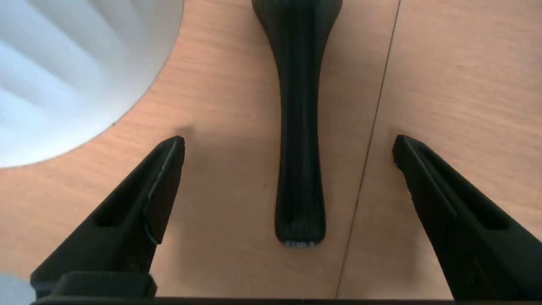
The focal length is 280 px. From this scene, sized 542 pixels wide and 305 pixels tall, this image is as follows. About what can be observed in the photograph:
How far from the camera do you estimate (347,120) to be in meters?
0.152

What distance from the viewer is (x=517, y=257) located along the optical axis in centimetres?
7.0

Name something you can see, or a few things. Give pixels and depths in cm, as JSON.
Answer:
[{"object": "black handle", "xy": [300, 195], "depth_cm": 13.1}]

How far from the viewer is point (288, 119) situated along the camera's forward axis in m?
0.137

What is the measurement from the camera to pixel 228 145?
15.0 centimetres

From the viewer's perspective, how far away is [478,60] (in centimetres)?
16.3

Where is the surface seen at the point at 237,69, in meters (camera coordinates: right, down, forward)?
(-0.019, -0.048, 0.160)

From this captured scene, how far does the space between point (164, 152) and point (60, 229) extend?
0.261ft

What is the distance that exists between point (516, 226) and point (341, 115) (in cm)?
9.0

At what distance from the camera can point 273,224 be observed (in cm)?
13.9

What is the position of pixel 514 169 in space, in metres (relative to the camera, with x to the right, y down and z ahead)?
(0.126, 0.009, 0.144)

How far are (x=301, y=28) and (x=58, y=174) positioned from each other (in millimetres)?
149

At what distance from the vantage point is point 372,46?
165 mm

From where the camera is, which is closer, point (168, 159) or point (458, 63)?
point (168, 159)

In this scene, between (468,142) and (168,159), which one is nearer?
(168,159)

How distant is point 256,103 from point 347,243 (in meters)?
0.087

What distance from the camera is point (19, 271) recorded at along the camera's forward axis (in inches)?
5.46
